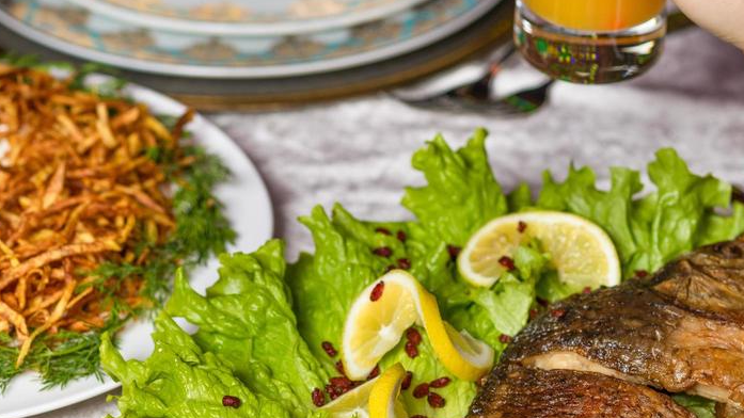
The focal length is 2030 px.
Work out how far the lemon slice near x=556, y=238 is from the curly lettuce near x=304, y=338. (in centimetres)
approximately 10.9 centimetres
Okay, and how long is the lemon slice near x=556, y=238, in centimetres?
approximately 5.9 centimetres
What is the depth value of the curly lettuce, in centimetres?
approximately 75.8 centimetres
